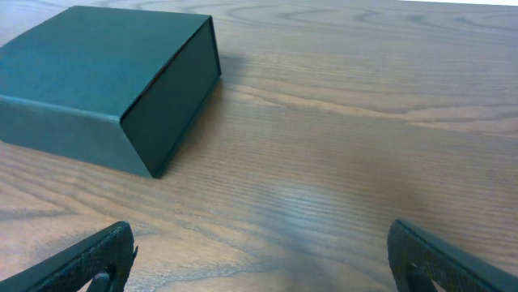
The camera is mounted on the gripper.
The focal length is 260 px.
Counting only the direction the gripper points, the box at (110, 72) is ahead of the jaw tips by 6.6 in.
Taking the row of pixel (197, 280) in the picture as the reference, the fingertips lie above it.
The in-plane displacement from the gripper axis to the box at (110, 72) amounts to 5.2 in left and 1.3 in up.
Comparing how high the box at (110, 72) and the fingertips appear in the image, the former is higher.
